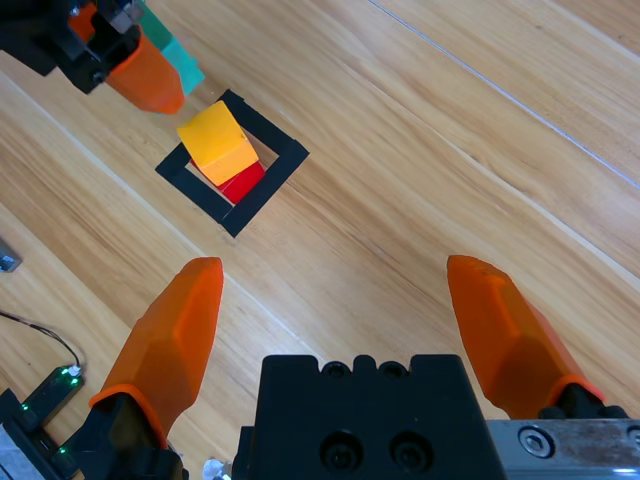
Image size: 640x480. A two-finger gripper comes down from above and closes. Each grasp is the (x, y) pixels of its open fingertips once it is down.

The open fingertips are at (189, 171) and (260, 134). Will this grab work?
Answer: Yes

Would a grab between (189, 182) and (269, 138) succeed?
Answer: Yes

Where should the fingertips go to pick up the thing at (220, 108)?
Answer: [[190, 172], [257, 130]]

